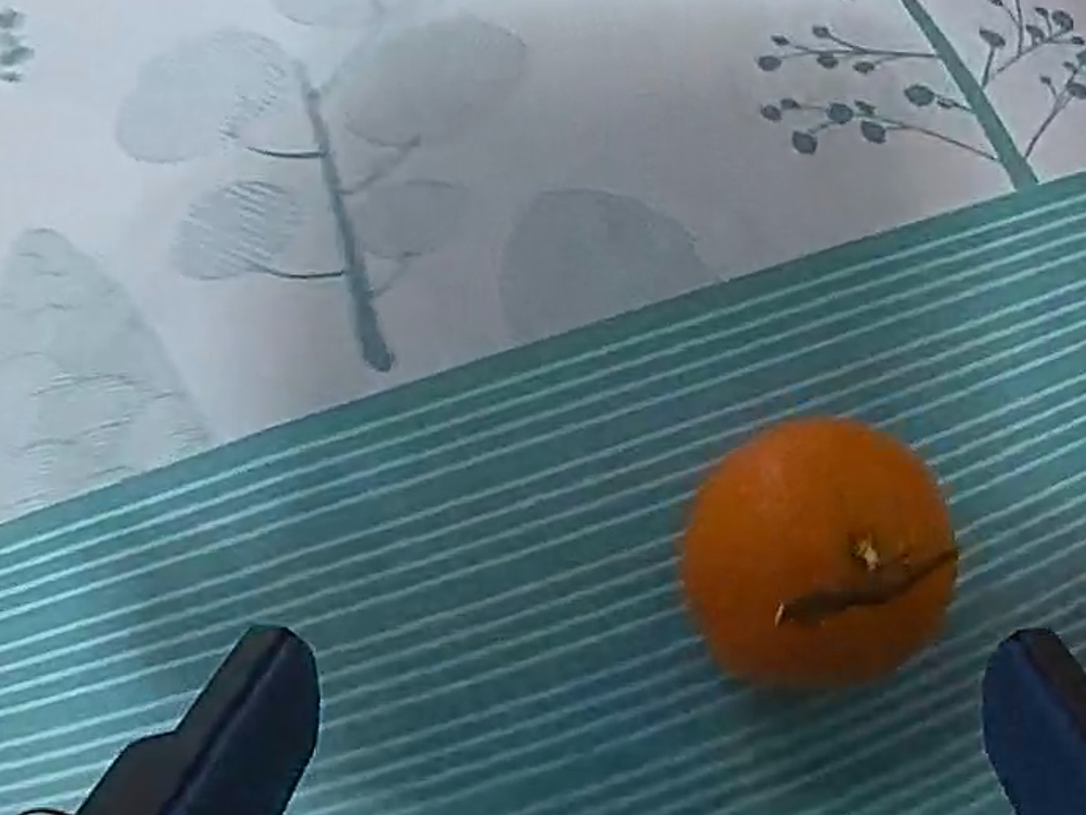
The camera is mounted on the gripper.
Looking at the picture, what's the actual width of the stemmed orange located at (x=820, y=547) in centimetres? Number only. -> 3.9
